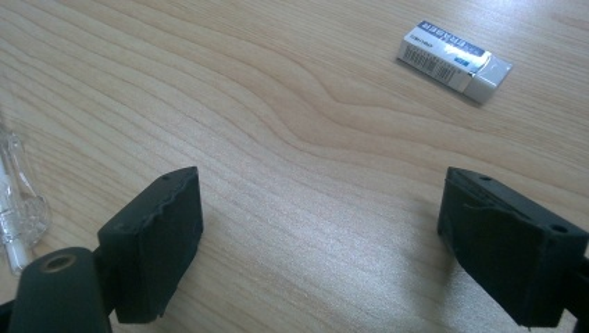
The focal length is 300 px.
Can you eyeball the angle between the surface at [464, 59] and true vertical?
approx. 84 degrees
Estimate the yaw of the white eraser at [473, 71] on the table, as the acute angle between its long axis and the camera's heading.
approx. 50 degrees
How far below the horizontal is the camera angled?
approx. 62 degrees
